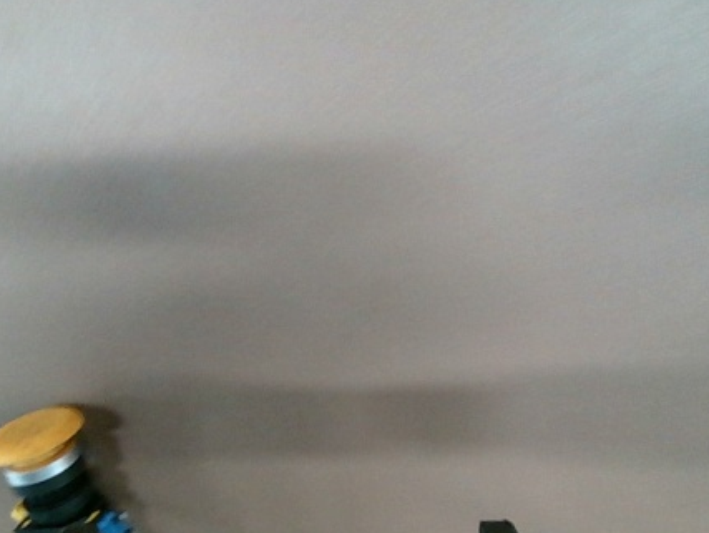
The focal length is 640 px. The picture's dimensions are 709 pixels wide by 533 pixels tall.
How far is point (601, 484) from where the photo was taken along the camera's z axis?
24.2 centimetres

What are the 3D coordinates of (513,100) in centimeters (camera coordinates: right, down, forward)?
(5.2, -5.5, 21.6)

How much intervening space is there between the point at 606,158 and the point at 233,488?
7.69 inches

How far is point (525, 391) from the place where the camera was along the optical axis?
23.9 cm

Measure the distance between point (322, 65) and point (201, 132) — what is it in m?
0.050

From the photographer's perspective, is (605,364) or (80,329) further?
(80,329)

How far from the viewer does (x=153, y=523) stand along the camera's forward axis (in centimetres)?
27.9

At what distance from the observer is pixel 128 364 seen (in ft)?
0.859

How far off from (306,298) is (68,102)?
11.5 centimetres

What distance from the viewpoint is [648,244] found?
220 millimetres

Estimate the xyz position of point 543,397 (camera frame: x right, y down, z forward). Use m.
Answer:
(0.070, 0.049, 0.238)

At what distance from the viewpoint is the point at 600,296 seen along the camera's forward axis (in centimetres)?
22.7

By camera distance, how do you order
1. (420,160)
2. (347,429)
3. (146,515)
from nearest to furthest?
(420,160) < (347,429) < (146,515)

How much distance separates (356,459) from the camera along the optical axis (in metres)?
0.256

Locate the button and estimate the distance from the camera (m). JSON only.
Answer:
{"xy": [47, 470], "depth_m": 0.250}

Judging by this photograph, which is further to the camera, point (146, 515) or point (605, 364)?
point (146, 515)

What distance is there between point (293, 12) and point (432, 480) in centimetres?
18.2

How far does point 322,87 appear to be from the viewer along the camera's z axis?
0.225m
